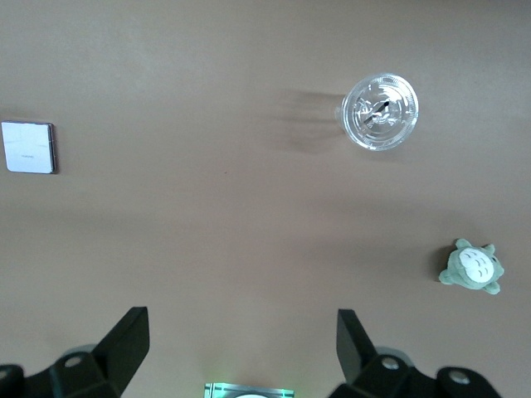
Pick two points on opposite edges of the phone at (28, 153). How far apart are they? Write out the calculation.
True span ≈ 8.7 cm
Edges: (28, 122), (28, 172)
Span in pixels = 172 - 122 = 50 px
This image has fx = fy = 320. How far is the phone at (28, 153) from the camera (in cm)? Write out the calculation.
Distance = focal length * true span / span in pixels = 320 * 8.7 / 50 = 55.7 cm
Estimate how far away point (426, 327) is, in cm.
66.5
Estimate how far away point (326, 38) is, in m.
0.523
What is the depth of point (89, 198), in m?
0.586
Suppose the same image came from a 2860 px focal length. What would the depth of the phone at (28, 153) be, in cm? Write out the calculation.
Distance = focal length * true span / span in pixels = 2860 * 8.7 / 50 = 497.6 cm
